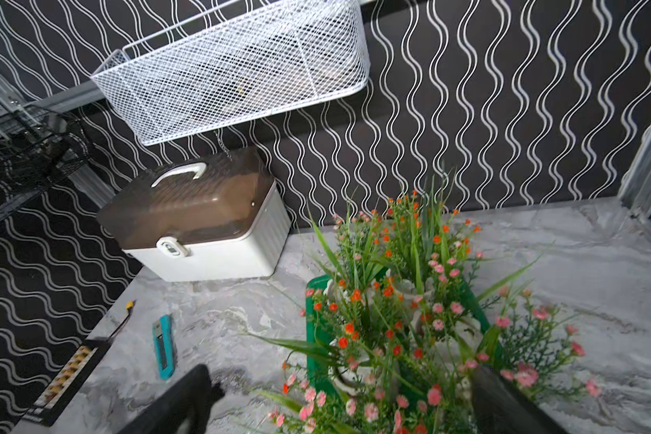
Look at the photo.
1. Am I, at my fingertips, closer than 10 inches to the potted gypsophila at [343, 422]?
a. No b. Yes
b.
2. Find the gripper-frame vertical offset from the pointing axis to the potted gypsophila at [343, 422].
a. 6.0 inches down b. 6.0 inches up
a.
